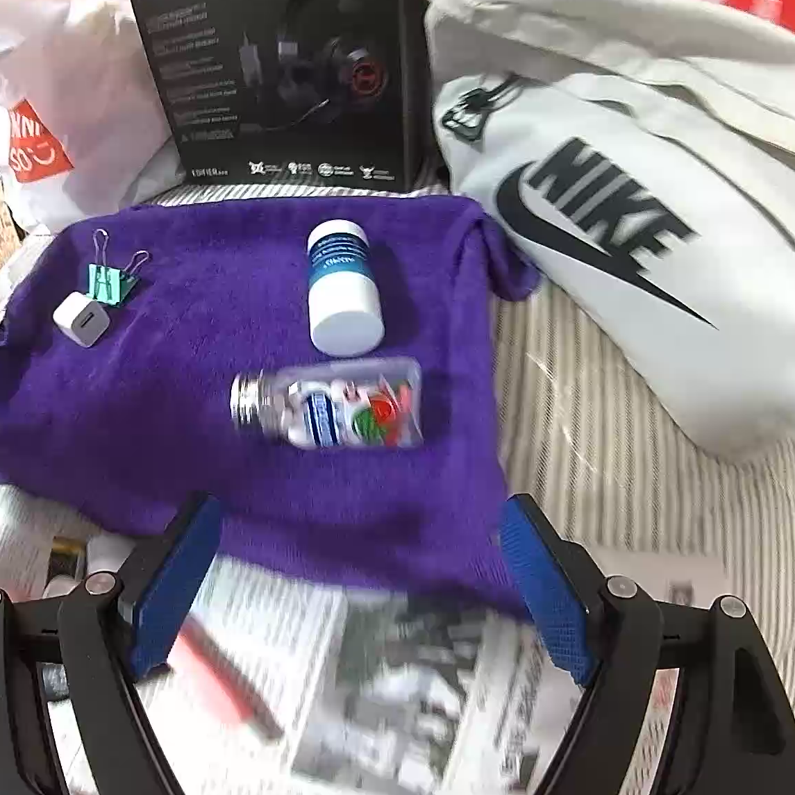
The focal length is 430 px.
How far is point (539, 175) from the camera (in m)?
0.194
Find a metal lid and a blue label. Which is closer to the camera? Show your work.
Metal lid: at (248, 401), depth ≈ 17.6 cm
Blue label: at (339, 253), depth ≈ 21.5 cm
Comparison: 17.6 < 21.5
Closer to the camera: metal lid
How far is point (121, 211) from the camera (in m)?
0.277
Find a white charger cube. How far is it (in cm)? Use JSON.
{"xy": [81, 321], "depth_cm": 23.1}
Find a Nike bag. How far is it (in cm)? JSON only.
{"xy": [666, 246], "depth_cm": 14.5}
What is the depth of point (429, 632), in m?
0.147
